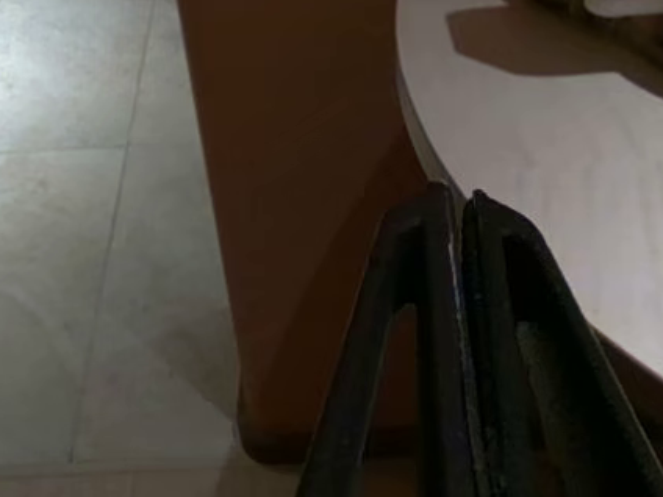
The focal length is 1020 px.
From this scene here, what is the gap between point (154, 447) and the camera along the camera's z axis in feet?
4.169

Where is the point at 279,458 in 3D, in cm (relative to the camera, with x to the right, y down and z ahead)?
(-6.5, 25.7, 124.5)

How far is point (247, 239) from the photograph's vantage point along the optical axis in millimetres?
1006

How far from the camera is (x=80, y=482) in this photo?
1242 millimetres

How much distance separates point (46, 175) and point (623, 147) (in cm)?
138.5

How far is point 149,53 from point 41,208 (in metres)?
0.437

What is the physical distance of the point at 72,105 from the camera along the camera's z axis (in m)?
1.803

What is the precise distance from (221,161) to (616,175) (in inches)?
22.93

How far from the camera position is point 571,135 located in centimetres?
41.6

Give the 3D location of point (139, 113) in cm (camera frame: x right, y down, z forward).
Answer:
(-33.2, -23.4, 177.8)

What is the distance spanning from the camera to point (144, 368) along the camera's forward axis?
136.3 cm

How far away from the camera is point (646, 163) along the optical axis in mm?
401

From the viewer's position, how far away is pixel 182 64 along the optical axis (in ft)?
6.152

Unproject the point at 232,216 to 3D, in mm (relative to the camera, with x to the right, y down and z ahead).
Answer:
(-96, -31, 985)

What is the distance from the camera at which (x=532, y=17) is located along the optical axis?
479mm

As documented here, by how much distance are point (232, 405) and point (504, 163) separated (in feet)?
3.149
